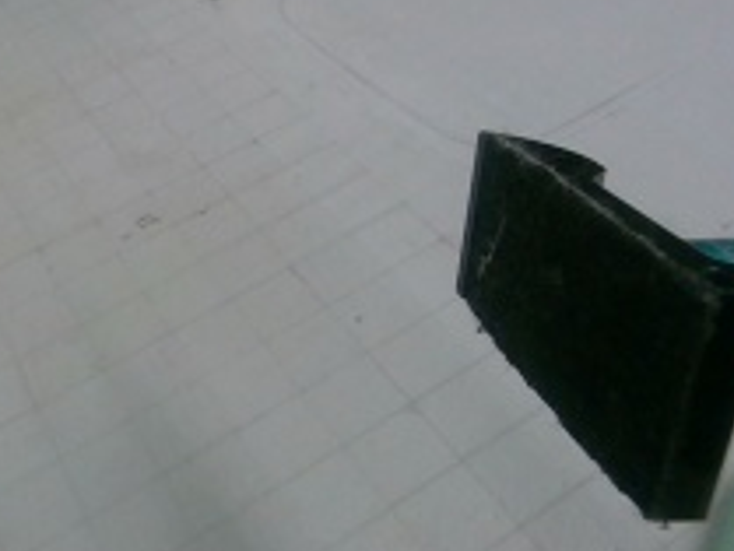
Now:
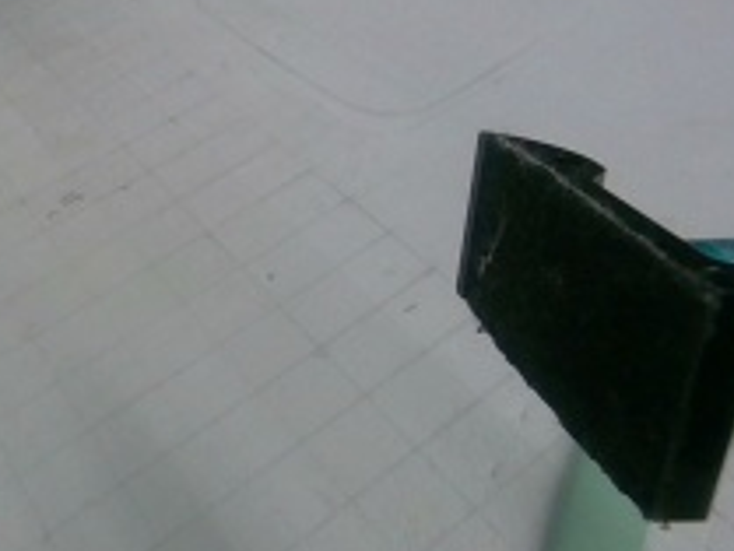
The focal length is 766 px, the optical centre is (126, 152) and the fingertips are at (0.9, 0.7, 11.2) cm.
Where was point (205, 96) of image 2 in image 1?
[290, 117]
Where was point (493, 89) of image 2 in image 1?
[607, 123]
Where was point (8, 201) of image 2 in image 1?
[82, 220]
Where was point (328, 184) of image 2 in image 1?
[422, 220]
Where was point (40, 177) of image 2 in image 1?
[115, 196]
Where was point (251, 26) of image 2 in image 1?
[339, 42]
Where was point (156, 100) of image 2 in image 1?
[237, 118]
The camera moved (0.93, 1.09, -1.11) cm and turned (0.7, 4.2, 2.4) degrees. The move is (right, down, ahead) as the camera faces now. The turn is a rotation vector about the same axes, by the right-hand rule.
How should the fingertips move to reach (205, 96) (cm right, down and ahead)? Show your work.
In image 1: (290, 117)
Lens distortion: small
With the camera's turn undone = (290, 117) rotated by (-0.7, -4.2, -2.4) degrees = (231, 121)
Disparity in x = 231 - 205 = 26 px
Pixels from centre = 231 - 126 = 105 px
Depth = (focal length * move right - pixels from centre * move ahead) / disparity = (766 * 0.93 - 105 * (-1.11)) / 26 = (712.38 - (-116.55)) / 26 = 828.93 / 26 = 31.9 cm
Right of the camera = (x - centre x) * depth / focal length = (205 - 126) * 31.9 / 766 = 3.3 cm
Down from the camera = (y - centre y) * depth / focal length = (96 - 152) * 31.9 / 766 = -2.3 cm
From the fingertips = (right, down, depth) - fingertips = (3.3, -2.3, 31.9) - (0.9, 0.7, 11.2) = (2.4, -3.0, 20.7) cm
If I closed now, would that point be between the fingertips? no
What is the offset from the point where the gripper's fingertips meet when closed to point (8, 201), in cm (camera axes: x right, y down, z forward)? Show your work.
In image 1: (82, 220)
Lens distortion: small
With the camera's turn undone = (82, 220) rotated by (-0.7, -4.2, -2.4) degrees = (28, 233)
Disparity in y = 233 - 201 = 32 px
Pixels from centre = 233 - 152 = 81 px
Depth = (focal length * move down - pixels from centre * move ahead) / disparity = (766 * 1.09 - 81 * (-1.11)) / 32 = (834.94 - (-89.91)) / 32 = 924.85 / 32 = 28.9 cm
Right of the camera = (x - centre x) * depth / focal length = (8 - 126) * 28.9 / 766 = -4.5 cm
Down from the camera = (y - centre y) * depth / focal length = (201 - 152) * 28.9 / 766 = 1.8 cm
From the fingertips = (right, down, depth) - fingertips = (-4.5, 1.8, 28.9) - (0.9, 0.7, 11.2) = (-5.4, 1.1, 17.7) cm
If I closed now, would that point be between the fingertips? no
